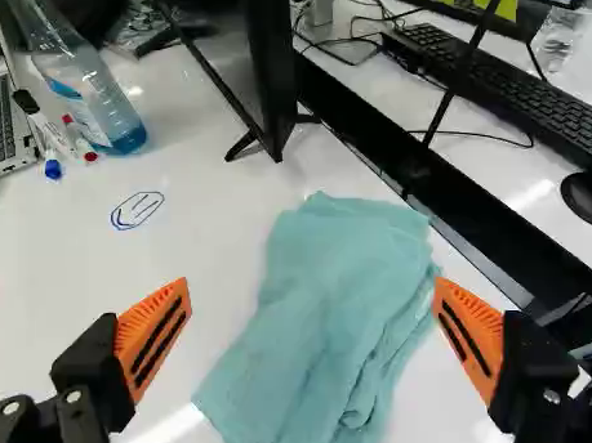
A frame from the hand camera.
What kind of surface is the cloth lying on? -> It is lying on a smooth white tabletop.
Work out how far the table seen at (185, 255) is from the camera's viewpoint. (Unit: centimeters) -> approximately 35.2cm
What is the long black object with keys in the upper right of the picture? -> It is a computer keyboard.
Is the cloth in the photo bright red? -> No, the cloth is a pale blue-green.
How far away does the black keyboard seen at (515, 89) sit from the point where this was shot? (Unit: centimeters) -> approximately 44.0cm
